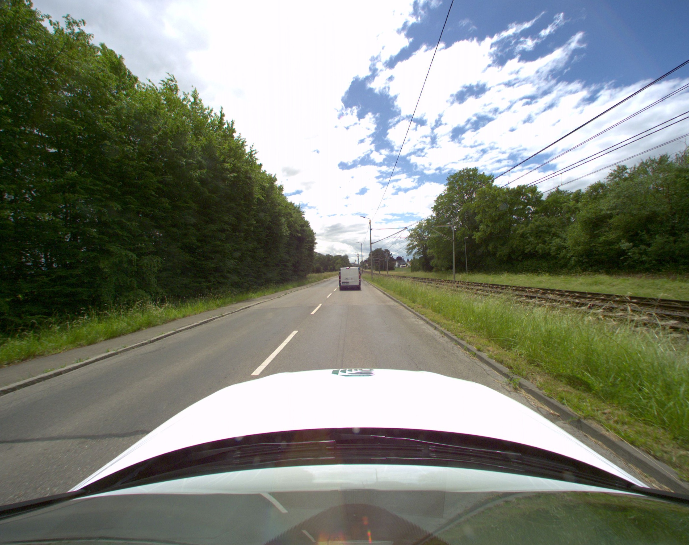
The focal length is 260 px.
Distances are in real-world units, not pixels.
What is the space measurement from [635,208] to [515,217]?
40.8 ft

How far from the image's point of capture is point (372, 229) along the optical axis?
119 ft

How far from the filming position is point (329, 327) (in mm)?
7017

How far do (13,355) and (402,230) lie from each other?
110 feet

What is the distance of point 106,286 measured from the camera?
10.2m

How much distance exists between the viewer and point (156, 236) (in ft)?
43.1

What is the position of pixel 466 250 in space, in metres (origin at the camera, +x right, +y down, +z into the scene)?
(20.86, -3.62, 45.72)

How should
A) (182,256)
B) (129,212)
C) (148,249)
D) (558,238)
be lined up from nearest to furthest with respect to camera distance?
(129,212)
(148,249)
(182,256)
(558,238)

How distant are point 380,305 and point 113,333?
30.1 ft

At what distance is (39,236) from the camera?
8221mm

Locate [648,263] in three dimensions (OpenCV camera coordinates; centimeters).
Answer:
(2266, -60, 1955)

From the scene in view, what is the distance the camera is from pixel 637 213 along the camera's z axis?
1887 cm

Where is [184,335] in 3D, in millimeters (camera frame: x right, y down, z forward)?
(-4389, 1711, 6875)

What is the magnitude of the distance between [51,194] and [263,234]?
16484mm

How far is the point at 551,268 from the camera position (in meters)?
27.0

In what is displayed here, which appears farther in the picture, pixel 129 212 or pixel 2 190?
pixel 129 212

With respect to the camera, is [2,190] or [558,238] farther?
[558,238]

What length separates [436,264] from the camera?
62.6 meters

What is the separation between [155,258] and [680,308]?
19.8 meters

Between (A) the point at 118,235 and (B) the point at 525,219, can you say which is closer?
(A) the point at 118,235

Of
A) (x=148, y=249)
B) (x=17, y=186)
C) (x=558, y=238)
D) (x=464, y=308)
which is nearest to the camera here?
(x=464, y=308)

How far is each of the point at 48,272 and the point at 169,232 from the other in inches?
180

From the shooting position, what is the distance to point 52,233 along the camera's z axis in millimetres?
8194
